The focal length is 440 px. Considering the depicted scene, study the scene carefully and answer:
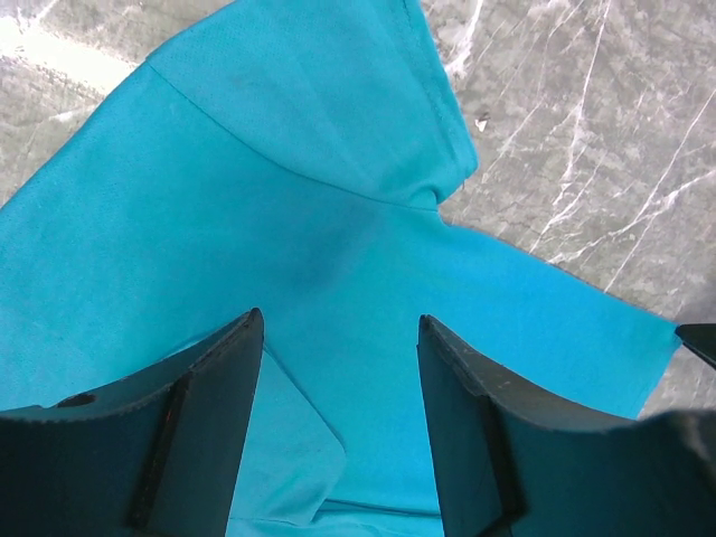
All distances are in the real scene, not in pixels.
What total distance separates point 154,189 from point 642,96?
0.36 m

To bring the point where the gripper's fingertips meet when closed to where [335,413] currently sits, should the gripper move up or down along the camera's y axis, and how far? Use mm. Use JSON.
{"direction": "down", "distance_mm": 80}

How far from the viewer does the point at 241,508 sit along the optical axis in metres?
0.29

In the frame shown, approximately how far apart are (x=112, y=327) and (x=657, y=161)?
43.0 cm

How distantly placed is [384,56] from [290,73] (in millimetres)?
56

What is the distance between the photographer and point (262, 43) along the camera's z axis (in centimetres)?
21.6

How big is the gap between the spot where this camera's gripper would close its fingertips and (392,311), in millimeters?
150

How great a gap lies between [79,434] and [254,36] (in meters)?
0.21

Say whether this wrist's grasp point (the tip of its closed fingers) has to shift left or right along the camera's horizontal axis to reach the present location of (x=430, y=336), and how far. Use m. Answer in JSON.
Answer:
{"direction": "right", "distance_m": 0.028}

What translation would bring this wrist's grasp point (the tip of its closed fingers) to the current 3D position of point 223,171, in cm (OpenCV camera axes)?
(-6.3, -6.9, 7.7)

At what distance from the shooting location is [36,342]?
0.696 feet

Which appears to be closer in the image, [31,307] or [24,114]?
[24,114]

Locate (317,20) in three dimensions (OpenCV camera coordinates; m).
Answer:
(-0.020, -0.129, 0.224)

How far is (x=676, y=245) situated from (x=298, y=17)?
407 mm

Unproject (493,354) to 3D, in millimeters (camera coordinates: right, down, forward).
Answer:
(110, 66, 349)

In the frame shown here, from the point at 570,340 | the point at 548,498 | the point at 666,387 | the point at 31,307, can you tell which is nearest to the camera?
the point at 548,498

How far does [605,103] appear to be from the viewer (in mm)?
328

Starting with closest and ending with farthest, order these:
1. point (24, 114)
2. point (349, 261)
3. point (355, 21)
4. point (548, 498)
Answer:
point (548, 498) → point (24, 114) → point (355, 21) → point (349, 261)

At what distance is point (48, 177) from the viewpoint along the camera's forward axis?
0.20 metres

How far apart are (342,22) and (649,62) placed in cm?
25.8

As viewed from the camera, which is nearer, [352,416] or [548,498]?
[548,498]

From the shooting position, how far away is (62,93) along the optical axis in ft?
0.62

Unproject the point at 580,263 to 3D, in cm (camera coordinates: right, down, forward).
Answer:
(18.8, -0.7, 36.7)

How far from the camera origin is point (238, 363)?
12.2 cm

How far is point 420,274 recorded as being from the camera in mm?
294

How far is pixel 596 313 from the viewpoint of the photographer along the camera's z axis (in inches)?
15.42

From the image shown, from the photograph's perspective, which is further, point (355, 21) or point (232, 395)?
point (355, 21)
